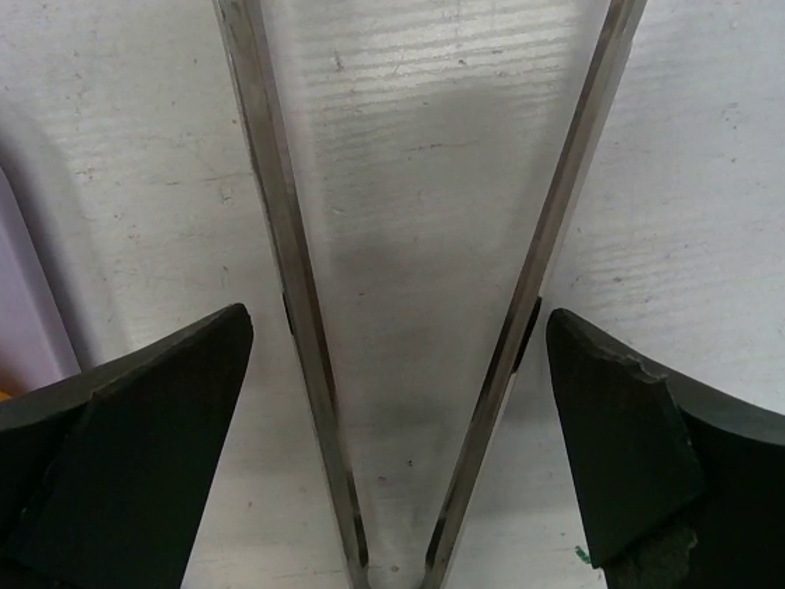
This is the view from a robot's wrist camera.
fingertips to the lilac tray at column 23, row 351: 117 millimeters.
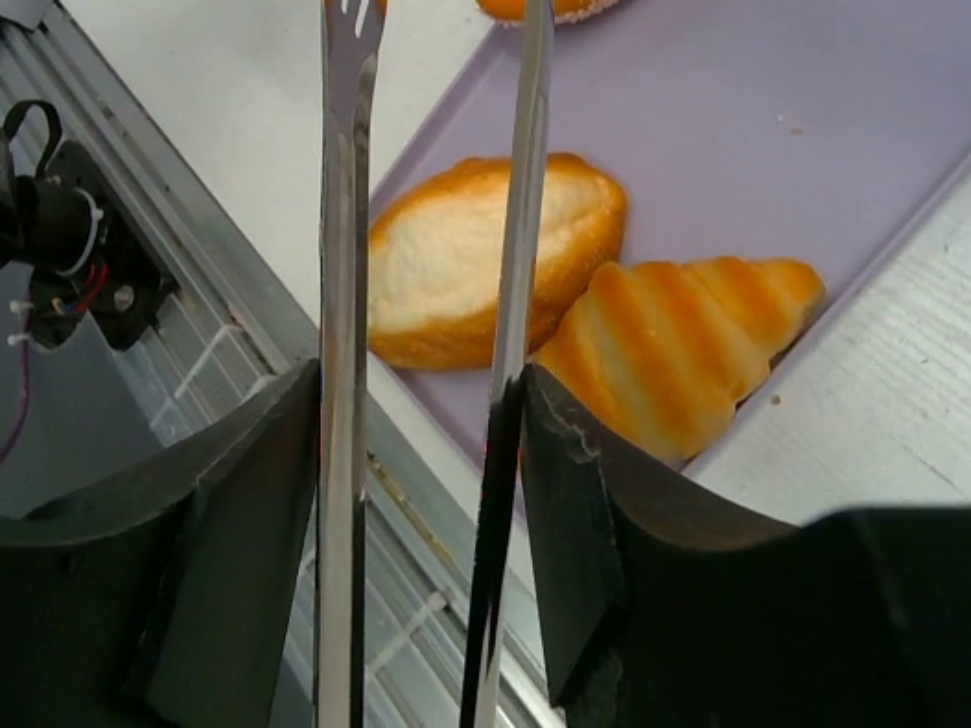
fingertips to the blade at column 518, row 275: 29 millimeters.
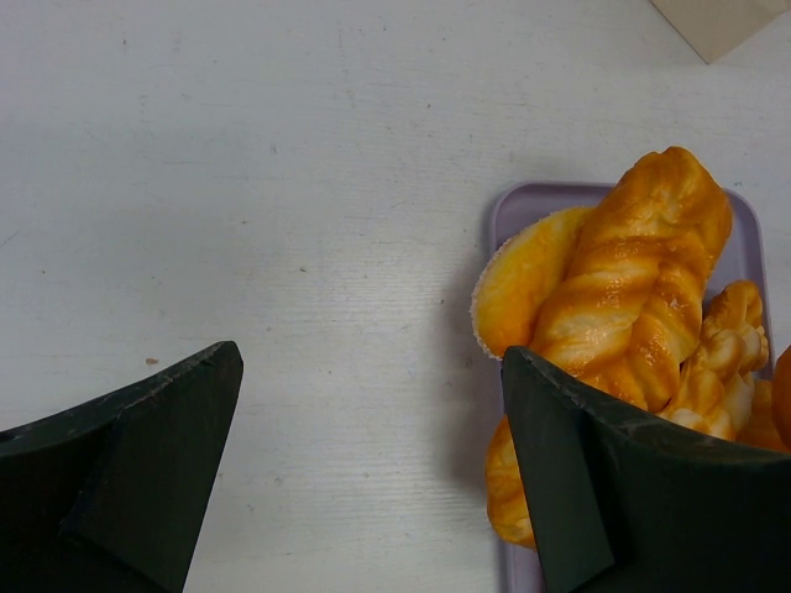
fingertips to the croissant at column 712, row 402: 218 millimeters.
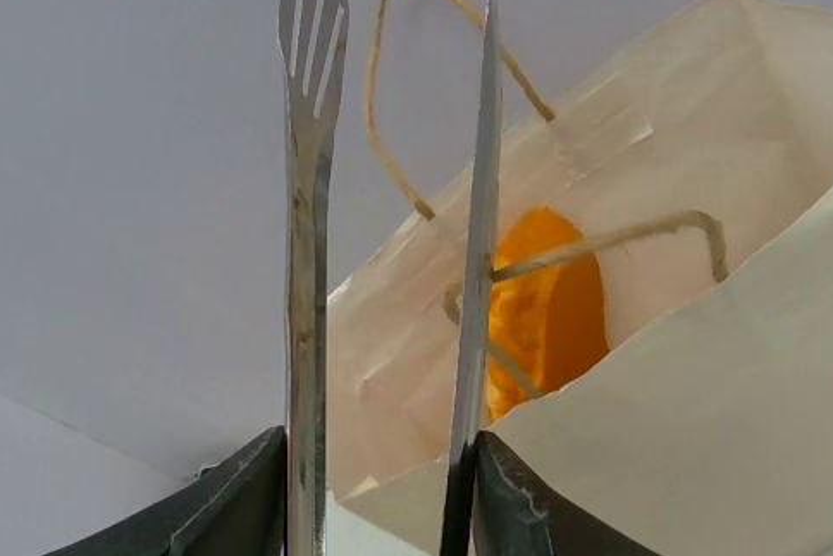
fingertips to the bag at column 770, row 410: 204 millimeters.
